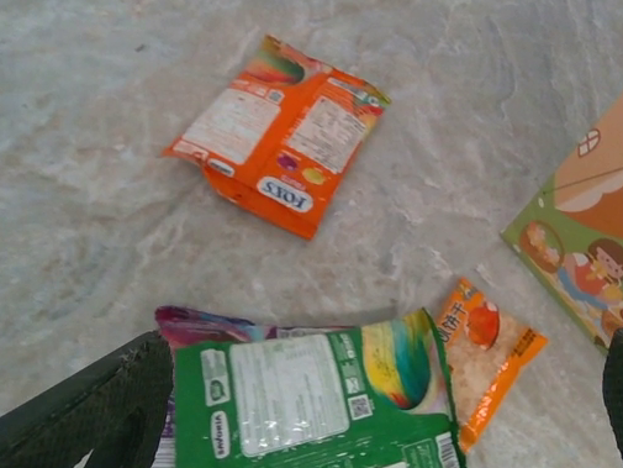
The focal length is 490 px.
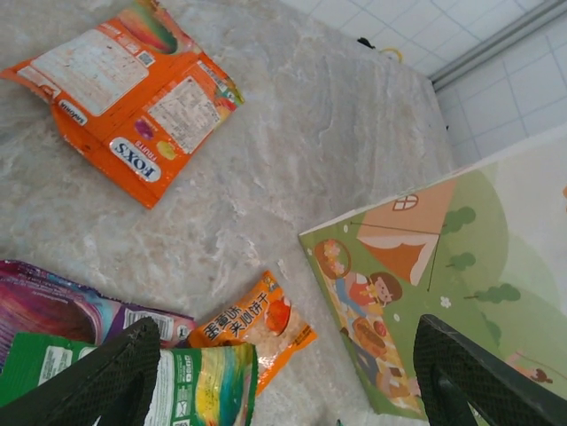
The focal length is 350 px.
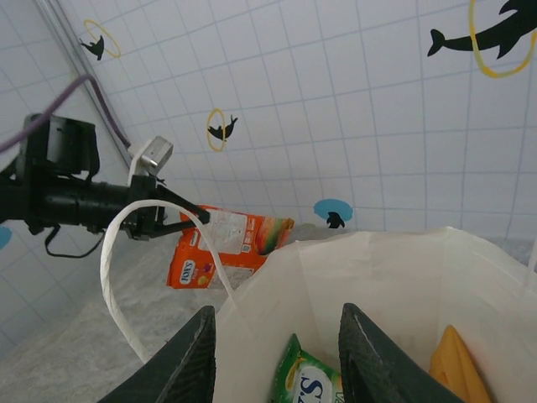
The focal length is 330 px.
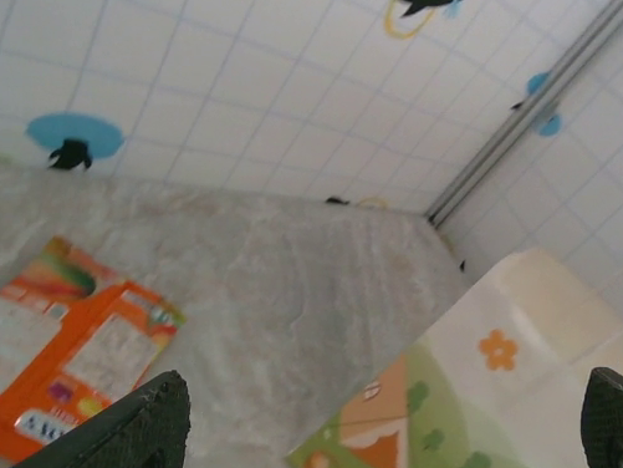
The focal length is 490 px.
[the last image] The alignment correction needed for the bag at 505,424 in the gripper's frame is 7 cm right and 17 cm down.
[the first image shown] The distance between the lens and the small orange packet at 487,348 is 33 cm.
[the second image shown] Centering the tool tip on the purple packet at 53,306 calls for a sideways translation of 14 cm left.
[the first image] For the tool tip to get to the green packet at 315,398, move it 4 cm left, 15 cm down and 11 cm forward.
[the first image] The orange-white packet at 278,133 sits 32 cm from the gripper's fingertips.
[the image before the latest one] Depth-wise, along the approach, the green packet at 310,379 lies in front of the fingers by 12 cm.
